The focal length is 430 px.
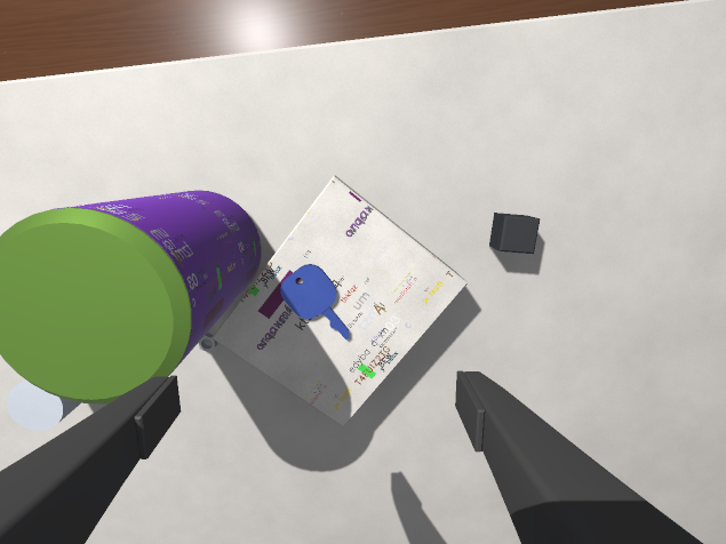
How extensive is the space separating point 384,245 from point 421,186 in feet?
0.153

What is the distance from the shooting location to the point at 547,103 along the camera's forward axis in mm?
238

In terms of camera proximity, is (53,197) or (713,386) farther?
(713,386)

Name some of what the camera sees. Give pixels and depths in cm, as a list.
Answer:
- box [367,302]: 23.3 cm
- cube [513,233]: 23.5 cm
- nut [205,346]: 26.3 cm
- key [312,296]: 22.8 cm
- can [119,288]: 13.1 cm

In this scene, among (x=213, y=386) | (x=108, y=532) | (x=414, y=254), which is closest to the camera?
(x=414, y=254)

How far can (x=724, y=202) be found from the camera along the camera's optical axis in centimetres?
25.5

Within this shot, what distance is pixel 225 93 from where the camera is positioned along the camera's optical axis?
23.2 cm

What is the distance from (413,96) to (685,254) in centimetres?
19.3

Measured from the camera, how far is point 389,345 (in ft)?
0.785

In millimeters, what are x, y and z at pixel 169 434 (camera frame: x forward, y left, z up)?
(279, 127, -107)

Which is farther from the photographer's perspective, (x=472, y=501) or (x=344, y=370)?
(x=472, y=501)

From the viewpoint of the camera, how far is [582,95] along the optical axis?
0.238 m

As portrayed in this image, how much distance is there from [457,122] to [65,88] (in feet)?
0.702

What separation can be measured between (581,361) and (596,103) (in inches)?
6.22

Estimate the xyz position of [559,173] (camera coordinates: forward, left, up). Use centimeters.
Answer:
(24.8, -11.4, 5.7)

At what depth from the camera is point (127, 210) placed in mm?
140

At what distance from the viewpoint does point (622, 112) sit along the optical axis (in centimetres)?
24.1

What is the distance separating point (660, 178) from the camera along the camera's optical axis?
25.0cm
